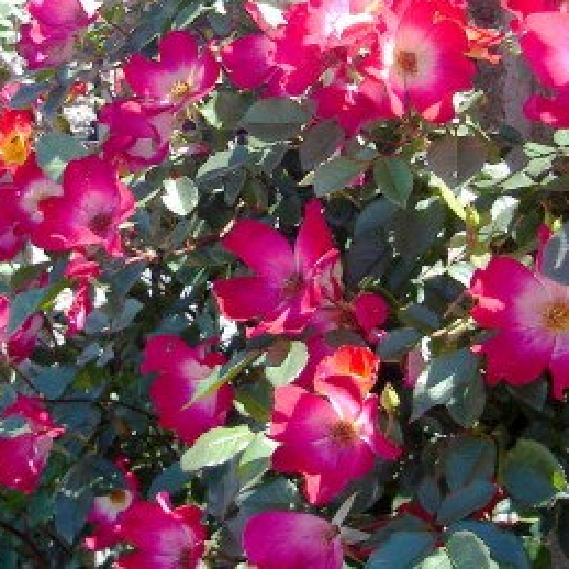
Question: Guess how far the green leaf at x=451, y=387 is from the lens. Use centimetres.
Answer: 99.7 centimeters

